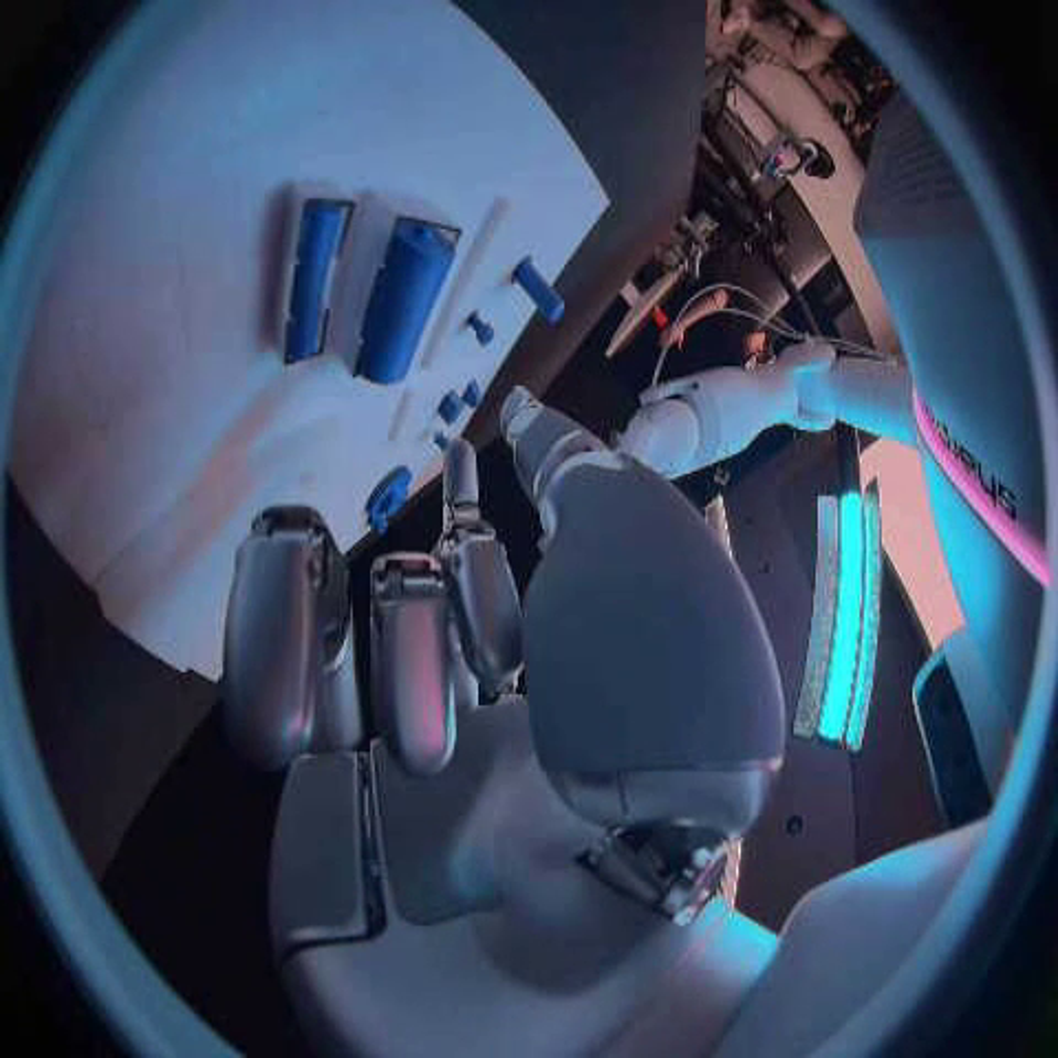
Okay, and how long is the blue cylinder at (417, 263)?
Options: 3 cm | 6 cm | 1 cm
6 cm
Range to the blue cylinder at (417, 263)?
Options: 20 cm | 14 cm | 9 cm | 30 cm
9 cm
